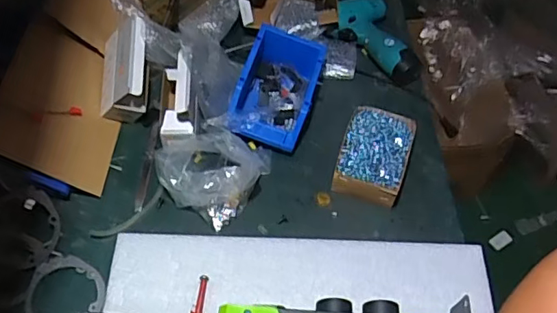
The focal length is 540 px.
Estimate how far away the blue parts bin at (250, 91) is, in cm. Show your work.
Edges: (297, 36), (257, 141)
Physical span ≈ 17.8 cm
Span in pixels = √((297 - 257)² + (141 - 36)²) = 112 px
Distance from the camera = focal length × physical span / span in pixels = 540 × 17.8 / 112 = 85.8 cm
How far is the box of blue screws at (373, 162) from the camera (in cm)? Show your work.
Edges: (386, 110), (361, 198)
Physical span ≈ 13.7 cm
Span in pixels = √((386 - 361)² + (198 - 110)²) = 91 px
Distance from the camera = focal length × physical span / span in pixels = 540 × 13.7 / 91 = 81.3 cm
